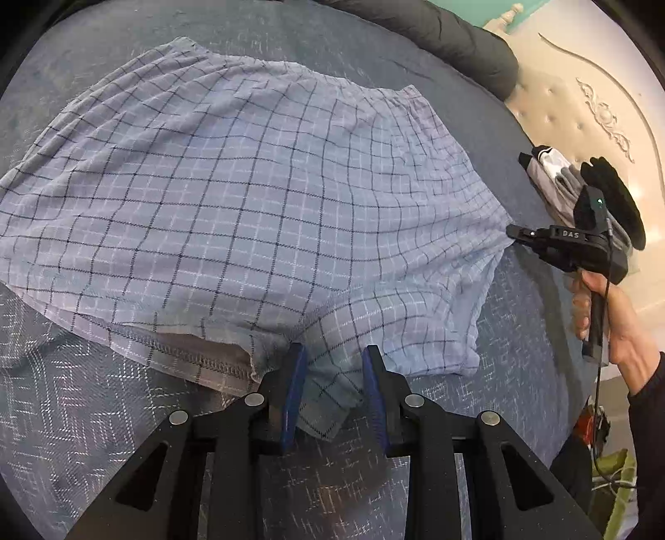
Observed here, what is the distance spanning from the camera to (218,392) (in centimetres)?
10.2

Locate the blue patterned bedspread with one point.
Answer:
[83,415]

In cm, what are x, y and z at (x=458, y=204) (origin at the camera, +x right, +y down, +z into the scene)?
(12.2, -7.8, 22.3)

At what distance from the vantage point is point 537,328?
0.833 feet

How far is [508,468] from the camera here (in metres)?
0.048

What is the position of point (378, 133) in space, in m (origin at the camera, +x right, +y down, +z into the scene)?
(0.040, -0.135, 0.201)

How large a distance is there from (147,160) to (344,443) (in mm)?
194

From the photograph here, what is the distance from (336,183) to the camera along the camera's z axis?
160 millimetres

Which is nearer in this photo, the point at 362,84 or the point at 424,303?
the point at 424,303

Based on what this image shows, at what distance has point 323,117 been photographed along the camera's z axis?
17.3 cm

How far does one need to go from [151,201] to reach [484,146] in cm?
51.7

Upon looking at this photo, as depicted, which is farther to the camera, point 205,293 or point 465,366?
point 465,366

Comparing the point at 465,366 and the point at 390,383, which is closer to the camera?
the point at 390,383

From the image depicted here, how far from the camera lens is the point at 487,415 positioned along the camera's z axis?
2.65 inches

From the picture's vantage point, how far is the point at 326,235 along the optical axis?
0.467ft

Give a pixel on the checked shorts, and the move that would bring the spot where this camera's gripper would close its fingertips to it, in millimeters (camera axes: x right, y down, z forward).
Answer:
(258, 199), offset (-42, -82, 3)

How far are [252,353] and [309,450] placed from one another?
58 mm

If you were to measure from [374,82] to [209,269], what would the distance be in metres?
0.315

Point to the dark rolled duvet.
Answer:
(449, 37)

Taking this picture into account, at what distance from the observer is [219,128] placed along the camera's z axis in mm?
134

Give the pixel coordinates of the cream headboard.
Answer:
(582,104)
